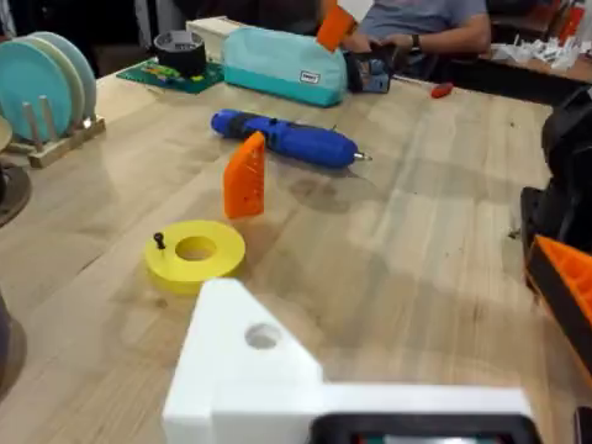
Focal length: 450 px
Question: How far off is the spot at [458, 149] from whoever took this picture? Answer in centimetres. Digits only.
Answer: 66.6

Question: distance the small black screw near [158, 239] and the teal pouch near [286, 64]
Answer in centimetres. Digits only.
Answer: 46.9

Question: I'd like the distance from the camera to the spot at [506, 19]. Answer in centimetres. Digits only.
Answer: 175.7

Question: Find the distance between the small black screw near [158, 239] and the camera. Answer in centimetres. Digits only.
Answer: 40.7

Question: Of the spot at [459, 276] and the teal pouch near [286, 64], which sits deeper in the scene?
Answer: teal pouch near [286, 64]

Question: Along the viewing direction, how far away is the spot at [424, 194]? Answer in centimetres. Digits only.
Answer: 55.4

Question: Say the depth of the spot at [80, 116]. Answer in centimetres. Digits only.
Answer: 57.0

